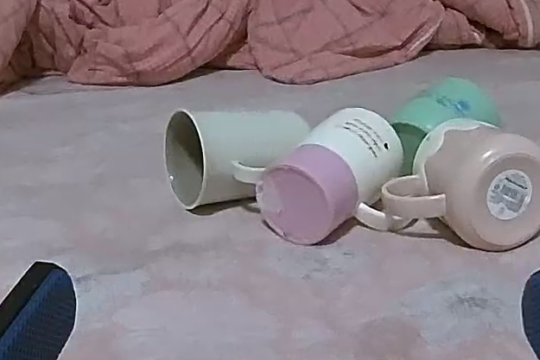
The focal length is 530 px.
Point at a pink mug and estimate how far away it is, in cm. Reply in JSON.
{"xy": [488, 186], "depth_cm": 31.9}
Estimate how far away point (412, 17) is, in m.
1.103
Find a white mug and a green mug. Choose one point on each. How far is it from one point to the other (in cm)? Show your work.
White mug: pixel (225, 160), depth ~ 39.4 cm
Green mug: pixel (449, 108), depth ~ 42.3 cm
Offset in the image plane ~ 18.3 cm
Depth offset = 42.3 - 39.4 = 2.9 cm
Distance = sqrt(offset in the image plane**2 + depth offset**2) = sqrt(18.3**2 + 2.9**2) = 18.5 cm
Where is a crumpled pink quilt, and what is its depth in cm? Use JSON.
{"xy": [194, 22], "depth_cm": 100.3}
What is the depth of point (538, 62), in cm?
100.1
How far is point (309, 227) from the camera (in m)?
0.354
